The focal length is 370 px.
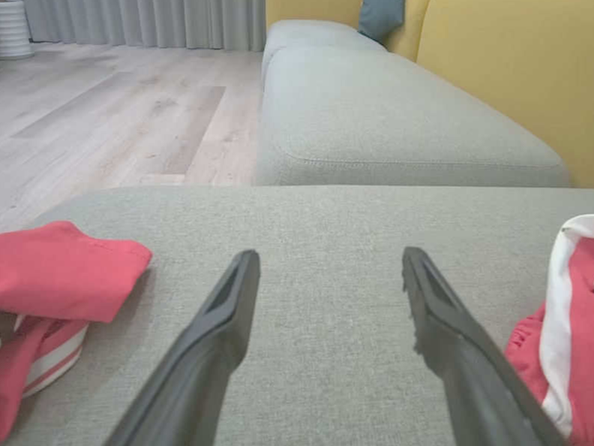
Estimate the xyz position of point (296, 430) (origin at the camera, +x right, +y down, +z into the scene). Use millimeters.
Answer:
(0, 104, 182)

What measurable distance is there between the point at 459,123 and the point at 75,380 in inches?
26.87

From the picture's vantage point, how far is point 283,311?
0.246m

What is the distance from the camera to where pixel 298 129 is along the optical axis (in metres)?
0.646

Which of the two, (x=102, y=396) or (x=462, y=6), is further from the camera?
(x=462, y=6)

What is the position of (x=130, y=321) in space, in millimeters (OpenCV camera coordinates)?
(-107, 64, 244)

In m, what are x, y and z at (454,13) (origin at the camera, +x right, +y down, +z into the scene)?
(0.518, -0.689, 1.160)

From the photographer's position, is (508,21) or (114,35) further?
(114,35)

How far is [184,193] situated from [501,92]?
85.4 centimetres

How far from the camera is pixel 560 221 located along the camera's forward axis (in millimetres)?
350

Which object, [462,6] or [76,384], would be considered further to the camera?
[462,6]

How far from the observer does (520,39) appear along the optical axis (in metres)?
0.823

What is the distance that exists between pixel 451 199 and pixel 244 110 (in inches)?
64.58

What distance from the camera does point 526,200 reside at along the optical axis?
398mm

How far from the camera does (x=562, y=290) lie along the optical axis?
0.180 meters

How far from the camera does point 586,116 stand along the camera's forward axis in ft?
2.062

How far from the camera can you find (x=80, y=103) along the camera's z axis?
1890mm

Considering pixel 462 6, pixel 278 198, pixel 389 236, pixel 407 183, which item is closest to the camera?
pixel 389 236

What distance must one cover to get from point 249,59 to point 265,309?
3.232 m

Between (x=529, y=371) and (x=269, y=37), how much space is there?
81.09 inches

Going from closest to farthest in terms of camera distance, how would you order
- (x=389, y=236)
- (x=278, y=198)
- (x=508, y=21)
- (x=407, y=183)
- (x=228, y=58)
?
(x=389, y=236)
(x=278, y=198)
(x=407, y=183)
(x=508, y=21)
(x=228, y=58)

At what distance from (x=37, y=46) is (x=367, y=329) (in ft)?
13.147

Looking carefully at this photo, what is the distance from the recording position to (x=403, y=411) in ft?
0.617
